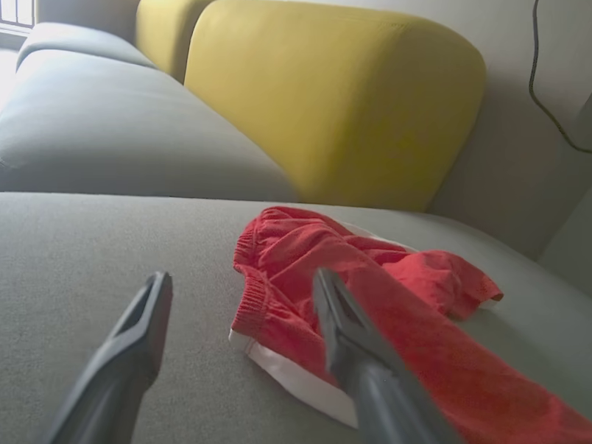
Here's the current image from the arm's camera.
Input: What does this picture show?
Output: A crumpled red garment with white parts lies on a grey sofa with yellow back cushions, seen between two gripper fingers.
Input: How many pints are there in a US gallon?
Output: 8 pints
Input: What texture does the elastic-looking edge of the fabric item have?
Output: Gathered and ribbed
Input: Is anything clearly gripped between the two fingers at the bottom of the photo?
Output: No, the fingers are open and nothing is clearly gripped between them.
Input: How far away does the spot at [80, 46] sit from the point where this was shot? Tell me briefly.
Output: I'd say 1.420 m.
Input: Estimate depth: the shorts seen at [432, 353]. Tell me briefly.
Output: 0.252 m.
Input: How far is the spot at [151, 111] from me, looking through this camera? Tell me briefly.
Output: 0.786 m, roughly.
